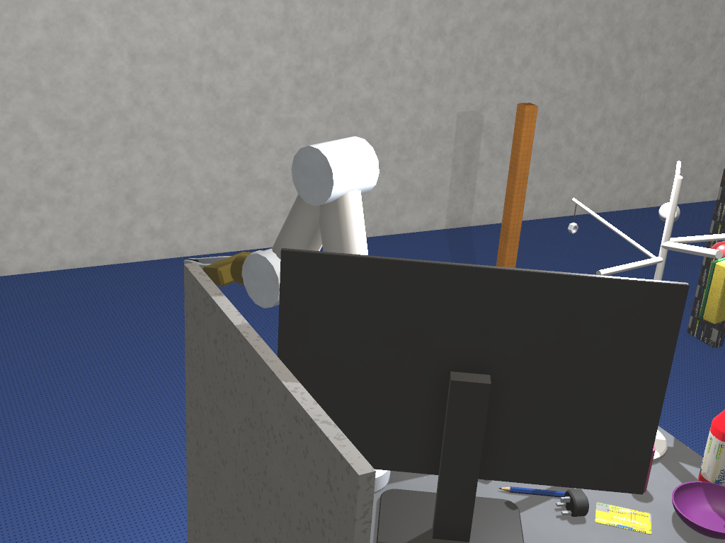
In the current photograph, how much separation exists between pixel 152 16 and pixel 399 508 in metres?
2.823

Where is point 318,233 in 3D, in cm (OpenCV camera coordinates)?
(-6.6, -5.8, 139.5)

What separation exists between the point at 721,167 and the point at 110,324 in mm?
3709

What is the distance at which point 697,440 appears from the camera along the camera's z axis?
301.9 cm

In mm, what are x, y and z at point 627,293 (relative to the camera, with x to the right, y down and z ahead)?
(352, 29, 1221)

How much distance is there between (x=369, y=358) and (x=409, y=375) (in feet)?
0.205

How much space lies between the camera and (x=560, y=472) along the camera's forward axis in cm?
133.7

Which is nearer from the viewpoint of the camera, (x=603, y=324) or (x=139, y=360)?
(x=603, y=324)

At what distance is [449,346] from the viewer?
50.01 inches

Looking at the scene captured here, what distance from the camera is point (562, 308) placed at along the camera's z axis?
123.6cm

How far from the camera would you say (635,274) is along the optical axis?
4.322 metres

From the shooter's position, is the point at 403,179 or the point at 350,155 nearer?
the point at 350,155

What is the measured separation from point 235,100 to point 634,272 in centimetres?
201.8

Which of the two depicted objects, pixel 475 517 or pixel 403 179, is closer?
pixel 475 517

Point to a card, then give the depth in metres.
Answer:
(623,518), 1.454 metres

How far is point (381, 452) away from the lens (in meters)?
1.345

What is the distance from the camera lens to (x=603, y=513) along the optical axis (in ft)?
4.798

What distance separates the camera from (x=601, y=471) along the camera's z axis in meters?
1.331
